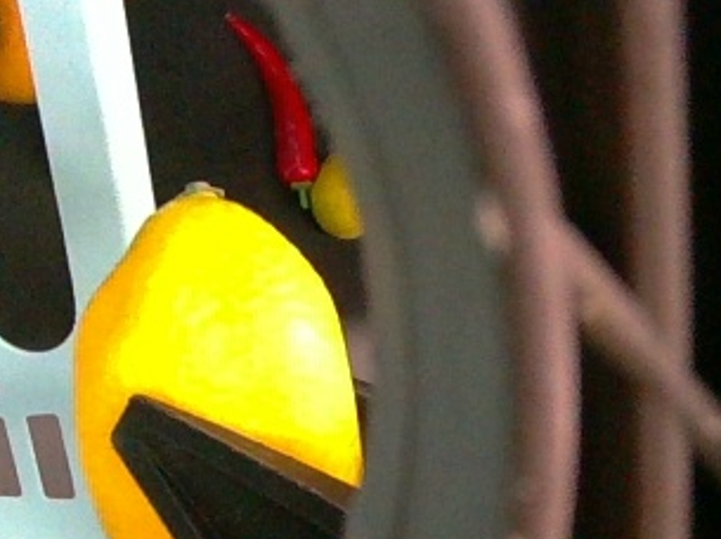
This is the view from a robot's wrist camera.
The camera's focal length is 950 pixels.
Which one's nearer, point (128, 443) or point (256, 157)?
Checking point (128, 443) against point (256, 157), the one with less depth is point (128, 443).
In terms of distance from the camera, does point (5, 509) exceed point (242, 135)?
No.
If you stretched a string from point (128, 443) straight to point (5, 509), how long would it be (cm)?
In the real scene, point (128, 443) and point (5, 509) are separated by 16.2 cm, point to point.
